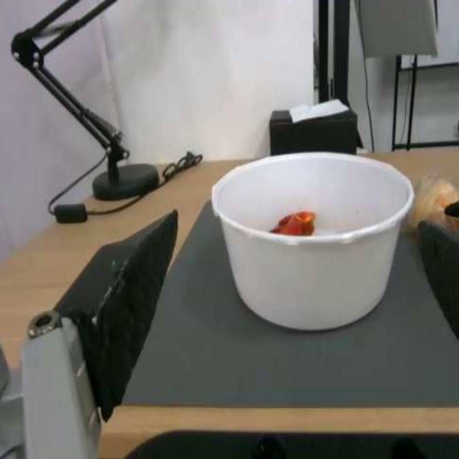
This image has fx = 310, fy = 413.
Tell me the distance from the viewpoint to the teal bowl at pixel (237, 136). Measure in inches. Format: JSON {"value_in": null}
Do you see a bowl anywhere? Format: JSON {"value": true}
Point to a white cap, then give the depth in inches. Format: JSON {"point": null, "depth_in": null}
